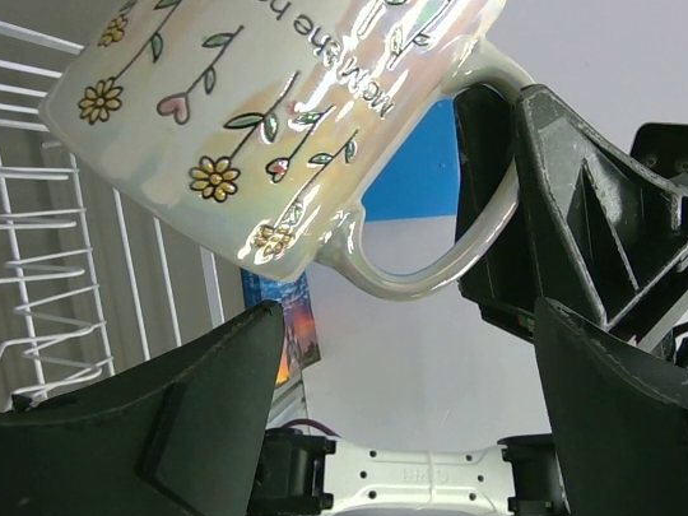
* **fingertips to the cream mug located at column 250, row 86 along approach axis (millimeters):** 19
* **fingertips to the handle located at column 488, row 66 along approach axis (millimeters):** 56
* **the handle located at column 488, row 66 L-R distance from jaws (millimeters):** right by 24
